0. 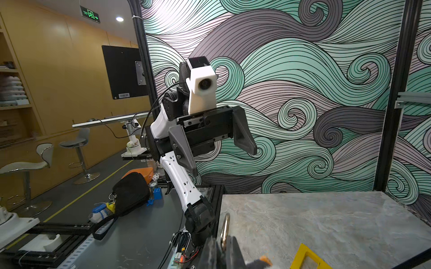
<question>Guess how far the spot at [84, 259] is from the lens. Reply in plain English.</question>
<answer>The camera is separated from the spot at [84, 259] by 48.3 cm.</answer>
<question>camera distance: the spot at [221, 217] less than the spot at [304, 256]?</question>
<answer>no</answer>
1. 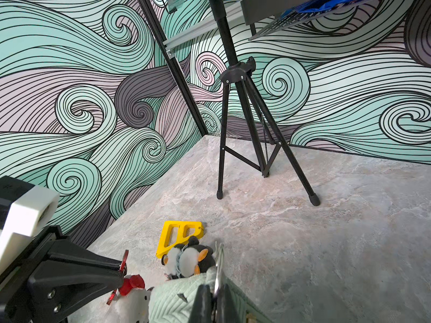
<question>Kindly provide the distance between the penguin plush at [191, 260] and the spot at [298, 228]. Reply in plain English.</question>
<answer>Going straight from the penguin plush at [191, 260] to the spot at [298, 228] covers 23.1 cm.</answer>
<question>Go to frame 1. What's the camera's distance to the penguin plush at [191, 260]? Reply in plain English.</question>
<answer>From the lens, the penguin plush at [191, 260] is about 34.4 cm away.</answer>
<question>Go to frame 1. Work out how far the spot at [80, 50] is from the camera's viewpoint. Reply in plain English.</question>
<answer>The camera is separated from the spot at [80, 50] by 54.3 cm.</answer>
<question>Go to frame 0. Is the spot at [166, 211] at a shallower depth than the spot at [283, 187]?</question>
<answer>yes</answer>
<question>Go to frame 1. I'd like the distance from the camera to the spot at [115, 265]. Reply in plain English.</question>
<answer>The distance between the lens and the spot at [115, 265] is 21.4 cm.</answer>
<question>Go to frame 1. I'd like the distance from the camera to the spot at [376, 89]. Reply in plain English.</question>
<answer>In camera coordinates, the spot at [376, 89] has a depth of 41.4 cm.</answer>
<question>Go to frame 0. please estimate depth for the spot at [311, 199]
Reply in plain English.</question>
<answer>The spot at [311, 199] sits 69.2 cm from the camera.</answer>
